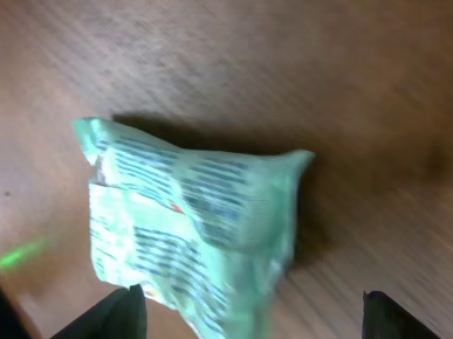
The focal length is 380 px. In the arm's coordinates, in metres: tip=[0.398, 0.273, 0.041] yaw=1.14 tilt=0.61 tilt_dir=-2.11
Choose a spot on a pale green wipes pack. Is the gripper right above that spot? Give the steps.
Pale green wipes pack: pixel (192, 208)
Going straight down, the gripper lands at: (325, 232)
Gap right in the picture ≈ -0.043 m
Gap up in the picture ≈ 0.005 m
Picture right, in the arm's axes = (cos(yaw), sin(yaw)) = (cos(1.14), sin(1.14)) = (0.418, 0.909)
Picture up, in the arm's axes = (-sin(yaw), cos(yaw)) = (-0.909, 0.418)
Move = gap right × picture right + gap up × picture up = -0.043 × (0.418, 0.909) + 0.005 × (-0.909, 0.418) = (-0.023, -0.037) m
Goal = tip + move = (0.398, 0.273) + (-0.023, -0.037) = (0.375, 0.236) m
Length of the move = √((-0.023)² + (-0.037)²) = 0.044 m
Lined up (within 0.02 m)? 0.044 ≥ 0.02, so no
